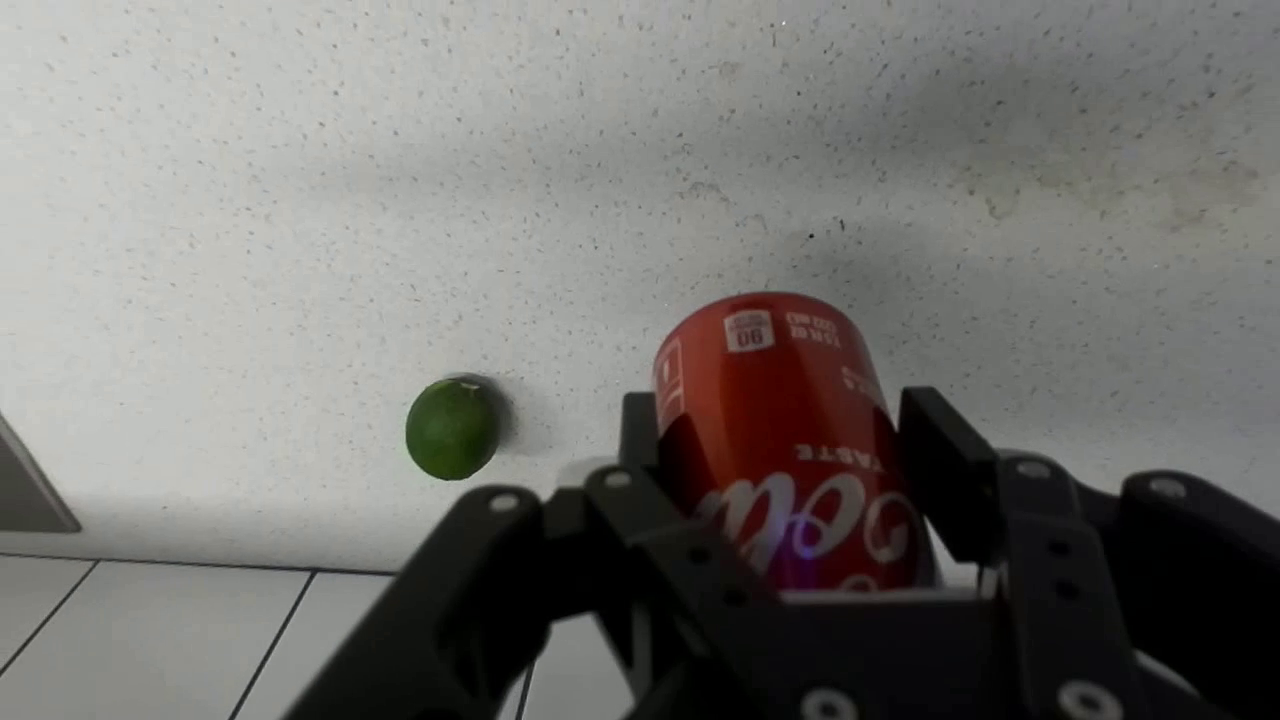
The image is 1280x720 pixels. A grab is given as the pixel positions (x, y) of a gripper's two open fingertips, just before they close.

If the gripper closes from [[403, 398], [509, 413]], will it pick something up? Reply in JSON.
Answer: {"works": true}

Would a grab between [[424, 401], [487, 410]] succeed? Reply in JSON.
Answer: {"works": false, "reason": "too_narrow"}

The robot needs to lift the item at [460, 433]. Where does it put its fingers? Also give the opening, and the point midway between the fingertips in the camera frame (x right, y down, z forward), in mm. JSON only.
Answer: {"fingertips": [[399, 393], [516, 442]], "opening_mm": 78, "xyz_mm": [-118, 42, 460]}

